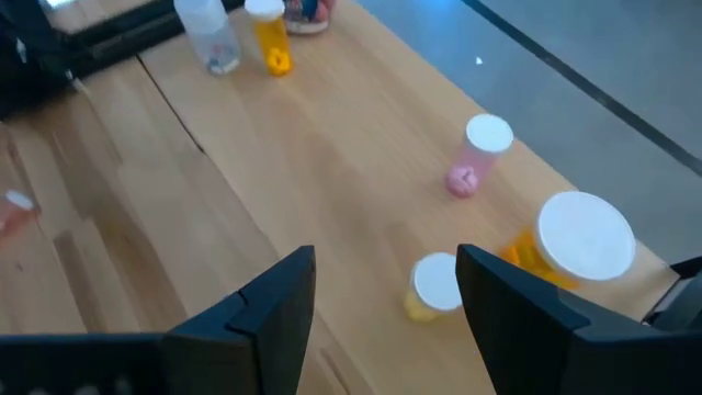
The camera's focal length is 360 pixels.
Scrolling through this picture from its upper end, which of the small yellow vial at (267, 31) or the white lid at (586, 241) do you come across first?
The small yellow vial.
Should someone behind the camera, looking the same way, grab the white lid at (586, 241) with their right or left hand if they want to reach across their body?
Left.
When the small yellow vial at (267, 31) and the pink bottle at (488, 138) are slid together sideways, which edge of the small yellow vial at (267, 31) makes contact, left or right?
Right.
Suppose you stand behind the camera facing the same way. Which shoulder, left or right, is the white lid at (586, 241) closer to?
Right.
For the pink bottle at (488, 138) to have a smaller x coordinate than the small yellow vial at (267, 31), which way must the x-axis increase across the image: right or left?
Left.
